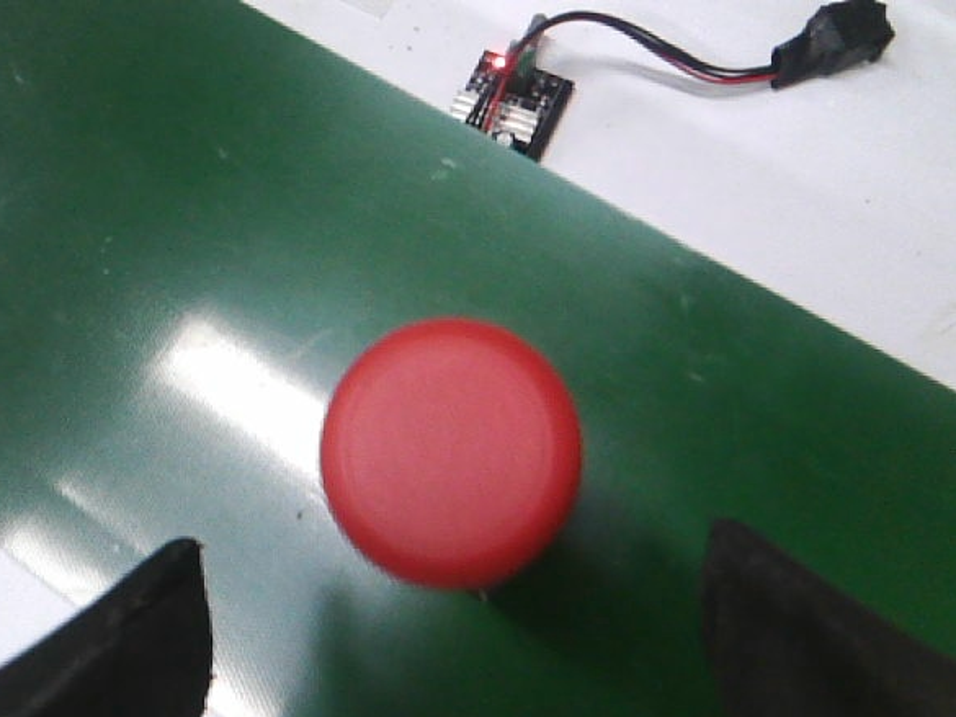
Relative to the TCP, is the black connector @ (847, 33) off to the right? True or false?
True.

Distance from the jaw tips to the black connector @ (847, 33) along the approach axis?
~203 mm.

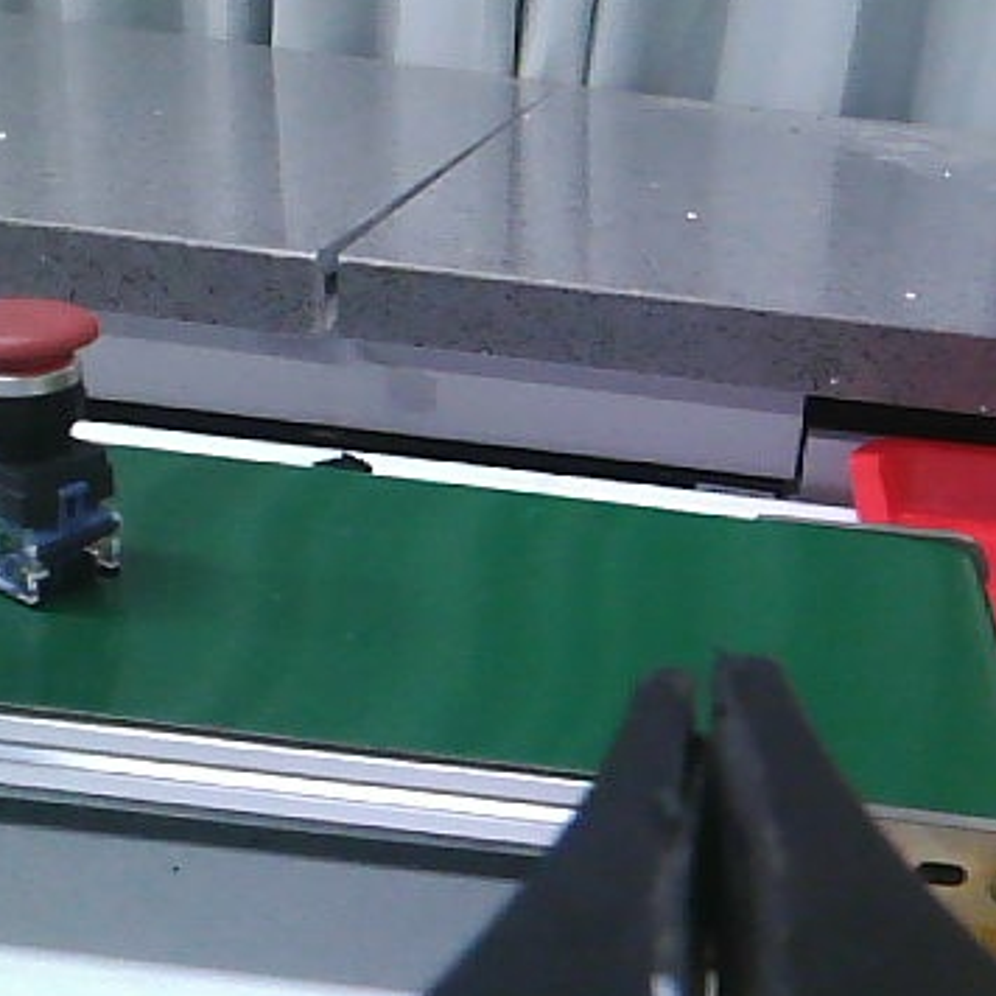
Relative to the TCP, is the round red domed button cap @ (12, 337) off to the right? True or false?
False.

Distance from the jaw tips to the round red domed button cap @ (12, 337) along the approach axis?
~236 mm.

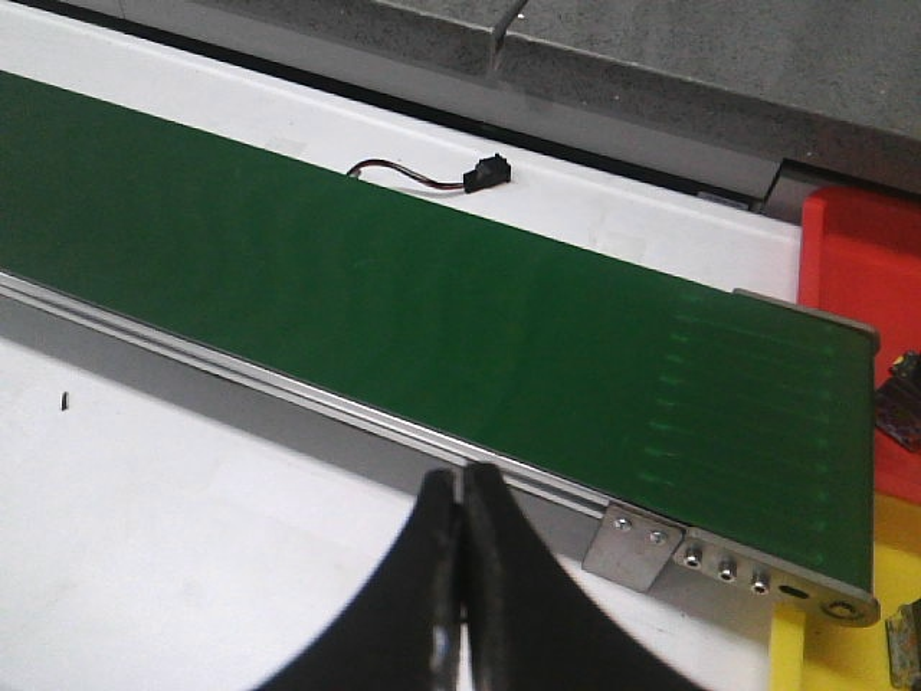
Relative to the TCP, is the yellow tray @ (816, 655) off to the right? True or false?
True.

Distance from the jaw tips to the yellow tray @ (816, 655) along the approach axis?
~167 mm.

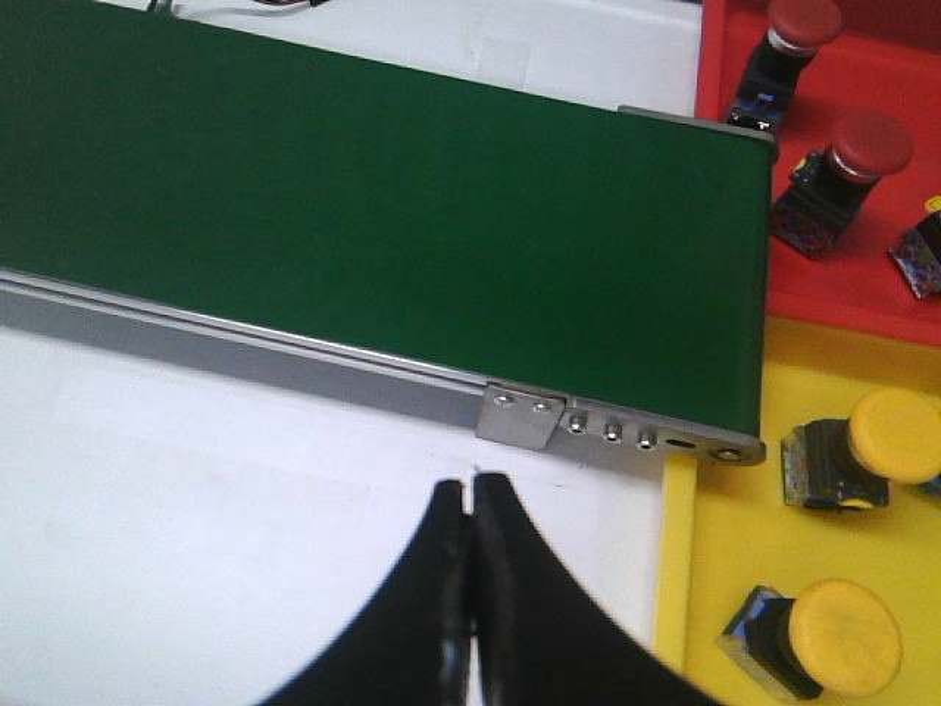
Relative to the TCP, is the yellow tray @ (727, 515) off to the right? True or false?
True.

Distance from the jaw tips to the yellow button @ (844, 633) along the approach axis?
~101 mm.

